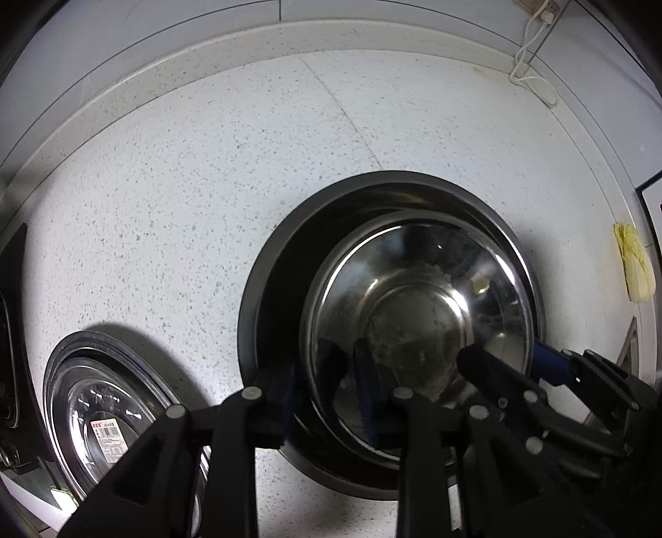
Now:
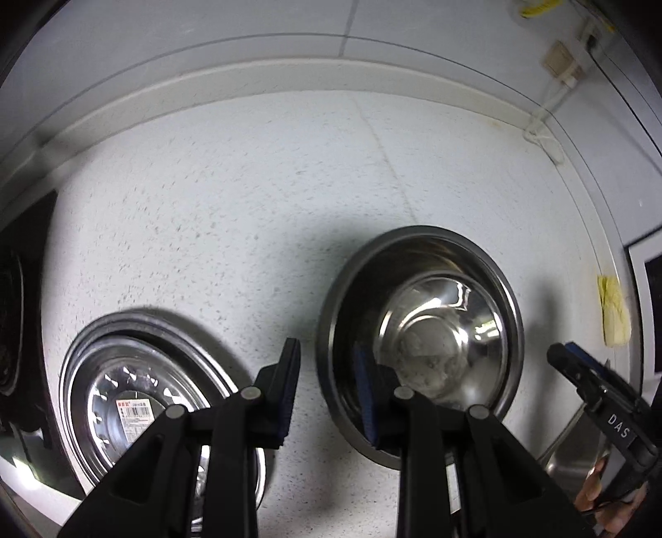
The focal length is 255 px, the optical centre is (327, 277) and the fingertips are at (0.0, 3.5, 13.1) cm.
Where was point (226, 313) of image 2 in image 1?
[169, 318]
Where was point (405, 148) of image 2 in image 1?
[367, 98]
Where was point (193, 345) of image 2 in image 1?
[136, 361]
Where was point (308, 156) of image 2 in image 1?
[249, 127]
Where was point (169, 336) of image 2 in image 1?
[116, 353]
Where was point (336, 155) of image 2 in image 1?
[282, 119]
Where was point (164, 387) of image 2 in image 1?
[125, 405]
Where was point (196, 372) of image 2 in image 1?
[145, 389]
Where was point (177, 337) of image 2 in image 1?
[122, 354]
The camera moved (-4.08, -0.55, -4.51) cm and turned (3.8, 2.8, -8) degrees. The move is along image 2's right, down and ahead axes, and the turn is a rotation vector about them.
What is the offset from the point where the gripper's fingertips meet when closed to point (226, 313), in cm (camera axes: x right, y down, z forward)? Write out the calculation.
Match in image 1: (169, 318)
Lens distortion: too large to triangulate
Depth by eye ~ 18.9 cm
Right of the camera ~ -8.1 cm
Down from the camera ~ 2.8 cm
From the fingertips = (right, down, depth) - fingertips = (-8.1, 2.8, 18.9) - (0.0, 3.5, 13.1) = (-8.1, -0.7, 5.8) cm
Between the fingers? no
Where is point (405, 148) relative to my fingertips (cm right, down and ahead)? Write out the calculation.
Match in image 1: (367, 98)
Lens distortion: large, but it has little effect on this depth
Without the rotation = (367, 98) rotated by (-3.8, -2.8, 8) degrees = (375, 129)
Shift in x = 375 - 405 = -30 px
Pixels from centre = 375 - 327 = 48 px
Depth = (focal length * move right - pixels from centre * move ahead) / shift = (255 * (-4.08) - 48 * (-4.51)) / (-30) = (-1040.4 - (-216.48)) / (-30) = -823.92 / (-30) = 27.5 cm
Right of the camera ~ 9.6 cm
Down from the camera ~ -16.0 cm
From the fingertips = (right, down, depth) - fingertips = (9.6, -16.0, 27.5) - (0.0, 3.5, 13.1) = (9.6, -19.5, 14.4) cm
Between the fingers? no
